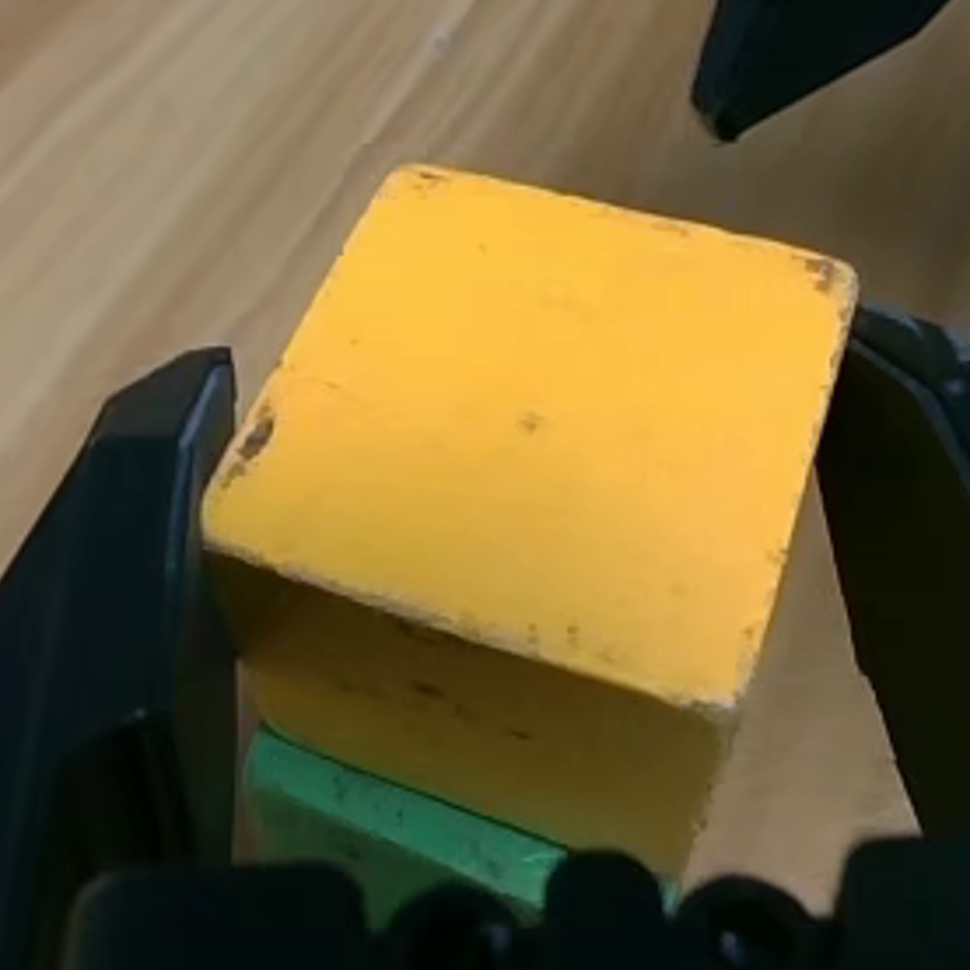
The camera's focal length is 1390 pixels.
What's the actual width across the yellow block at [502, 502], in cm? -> 4.1 centimeters
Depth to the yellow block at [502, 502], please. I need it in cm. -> 10.2 centimeters
